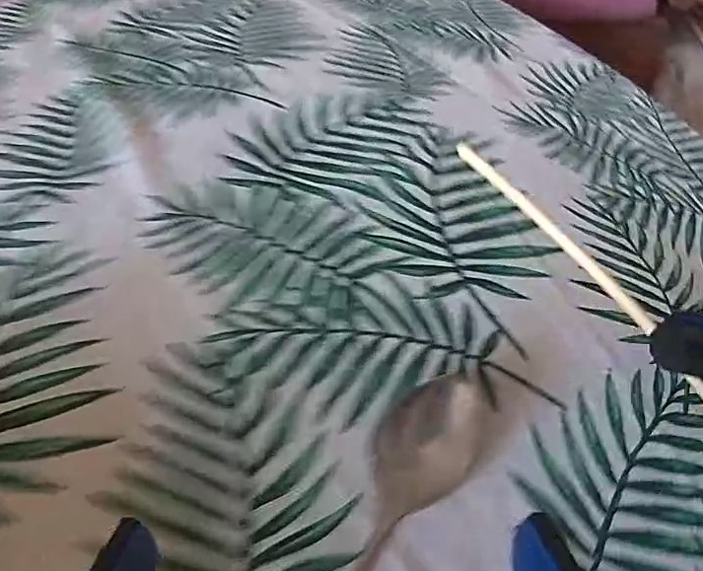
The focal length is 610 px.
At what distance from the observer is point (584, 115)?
357 millimetres

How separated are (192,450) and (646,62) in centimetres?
120.8

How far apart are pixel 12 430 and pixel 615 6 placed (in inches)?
42.49

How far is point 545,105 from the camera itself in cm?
35.9

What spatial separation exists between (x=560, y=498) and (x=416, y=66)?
28.3 cm

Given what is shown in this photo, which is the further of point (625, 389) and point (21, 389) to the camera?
point (625, 389)

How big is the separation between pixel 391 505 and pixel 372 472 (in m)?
0.01

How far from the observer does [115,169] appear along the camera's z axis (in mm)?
271

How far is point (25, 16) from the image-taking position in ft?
1.33

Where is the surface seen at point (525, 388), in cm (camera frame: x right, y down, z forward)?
(6.3, 3.6, 21.0)

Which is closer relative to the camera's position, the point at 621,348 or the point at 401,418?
the point at 401,418

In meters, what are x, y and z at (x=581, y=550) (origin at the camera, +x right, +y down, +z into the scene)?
(0.074, 0.081, 0.168)

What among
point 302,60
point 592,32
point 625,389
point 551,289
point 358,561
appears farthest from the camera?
point 592,32

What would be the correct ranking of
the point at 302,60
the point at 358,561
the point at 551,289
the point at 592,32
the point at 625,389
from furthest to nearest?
the point at 592,32 → the point at 302,60 → the point at 551,289 → the point at 625,389 → the point at 358,561

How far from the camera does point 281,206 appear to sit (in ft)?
0.85

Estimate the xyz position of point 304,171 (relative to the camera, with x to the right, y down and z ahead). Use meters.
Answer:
(-0.022, -0.054, 0.281)

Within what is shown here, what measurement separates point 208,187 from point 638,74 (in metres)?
1.10

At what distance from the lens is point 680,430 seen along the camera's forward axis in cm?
20.4

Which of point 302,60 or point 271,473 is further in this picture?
point 302,60

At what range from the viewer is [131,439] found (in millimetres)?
179

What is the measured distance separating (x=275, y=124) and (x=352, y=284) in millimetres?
117

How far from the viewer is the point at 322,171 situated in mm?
282

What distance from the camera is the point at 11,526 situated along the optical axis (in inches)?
6.03
